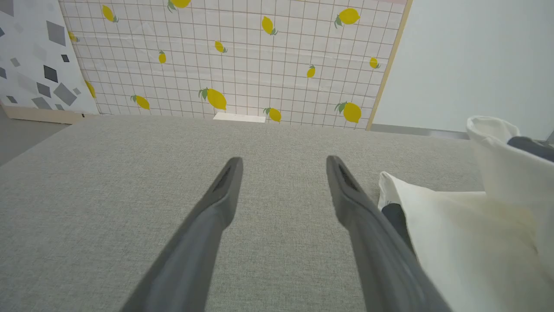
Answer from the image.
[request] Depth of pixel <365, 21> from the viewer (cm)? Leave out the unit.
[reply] 70.4
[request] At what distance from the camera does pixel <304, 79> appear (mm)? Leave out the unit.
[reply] 822
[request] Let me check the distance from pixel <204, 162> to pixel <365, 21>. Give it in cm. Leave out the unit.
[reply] 72.2
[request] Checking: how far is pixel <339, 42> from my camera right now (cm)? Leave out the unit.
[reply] 74.4
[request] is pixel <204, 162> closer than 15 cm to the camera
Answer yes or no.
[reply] No
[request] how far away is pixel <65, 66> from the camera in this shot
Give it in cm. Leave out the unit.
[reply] 83.2
